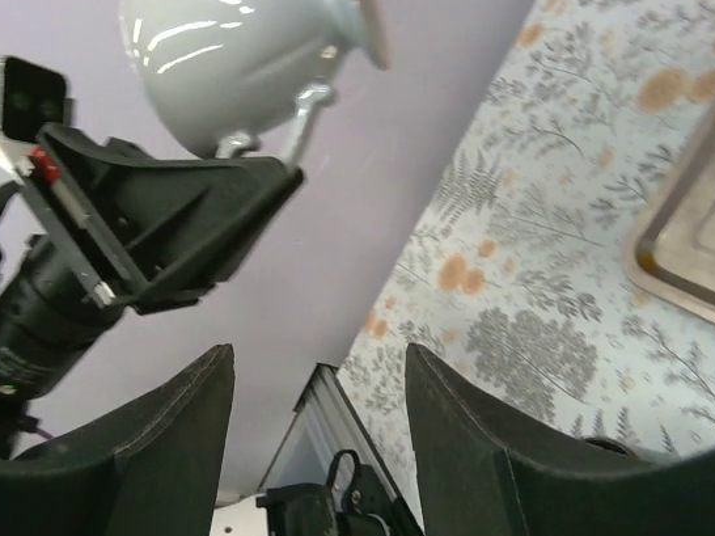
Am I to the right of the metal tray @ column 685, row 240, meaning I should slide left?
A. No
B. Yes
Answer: A.
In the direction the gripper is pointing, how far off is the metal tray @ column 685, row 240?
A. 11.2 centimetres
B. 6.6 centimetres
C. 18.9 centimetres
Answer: C.
